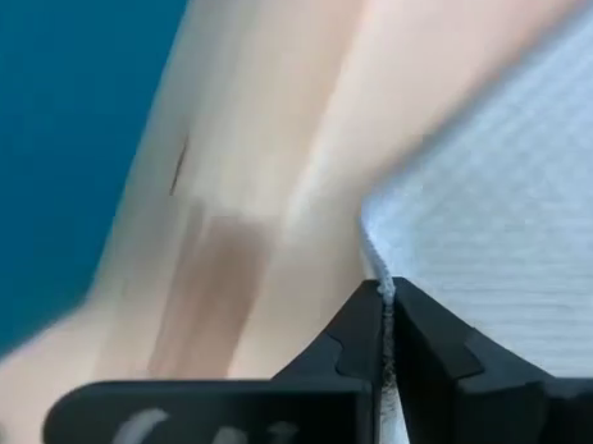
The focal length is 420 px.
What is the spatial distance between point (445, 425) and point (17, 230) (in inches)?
3.67

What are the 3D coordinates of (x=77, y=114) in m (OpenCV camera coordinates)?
(-0.048, -0.024, 0.098)

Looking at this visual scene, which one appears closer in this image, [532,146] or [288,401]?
[288,401]

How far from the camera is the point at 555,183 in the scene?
126mm

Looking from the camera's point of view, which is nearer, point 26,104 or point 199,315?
point 26,104

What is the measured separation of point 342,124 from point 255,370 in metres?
0.087

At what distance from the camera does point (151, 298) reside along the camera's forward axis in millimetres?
146

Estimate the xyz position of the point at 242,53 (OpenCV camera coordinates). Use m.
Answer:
(-0.017, -0.055, 0.138)

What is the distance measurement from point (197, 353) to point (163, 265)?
0.032 metres

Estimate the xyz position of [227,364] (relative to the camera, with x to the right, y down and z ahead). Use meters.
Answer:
(-0.023, 0.048, 0.144)

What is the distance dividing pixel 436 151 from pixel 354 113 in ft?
0.097

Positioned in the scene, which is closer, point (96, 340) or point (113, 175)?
point (113, 175)

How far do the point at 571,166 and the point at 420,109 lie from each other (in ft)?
0.174

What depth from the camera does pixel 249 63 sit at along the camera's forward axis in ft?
0.452

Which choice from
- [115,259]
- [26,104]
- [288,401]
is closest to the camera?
[288,401]

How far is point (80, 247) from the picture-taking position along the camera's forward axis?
12.6cm

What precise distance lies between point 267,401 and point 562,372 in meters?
0.137

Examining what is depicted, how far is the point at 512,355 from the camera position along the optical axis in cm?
6.1

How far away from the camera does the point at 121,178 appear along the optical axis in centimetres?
13.3

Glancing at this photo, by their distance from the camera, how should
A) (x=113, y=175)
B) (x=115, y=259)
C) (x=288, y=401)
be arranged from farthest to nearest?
(x=115, y=259), (x=113, y=175), (x=288, y=401)

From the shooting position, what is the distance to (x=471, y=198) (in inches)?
5.11

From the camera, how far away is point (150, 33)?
112mm

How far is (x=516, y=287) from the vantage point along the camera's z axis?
0.425ft
